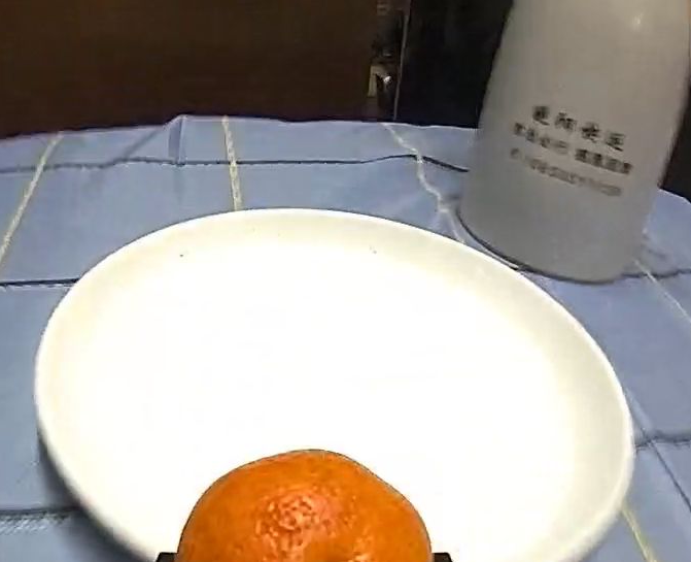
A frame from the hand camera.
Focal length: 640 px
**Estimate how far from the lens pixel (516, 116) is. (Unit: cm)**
41

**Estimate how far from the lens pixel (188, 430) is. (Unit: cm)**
25

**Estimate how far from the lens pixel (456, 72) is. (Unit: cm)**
114

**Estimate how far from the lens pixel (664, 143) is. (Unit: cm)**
40

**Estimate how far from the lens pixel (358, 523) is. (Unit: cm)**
10

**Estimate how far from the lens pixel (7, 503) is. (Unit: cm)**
21

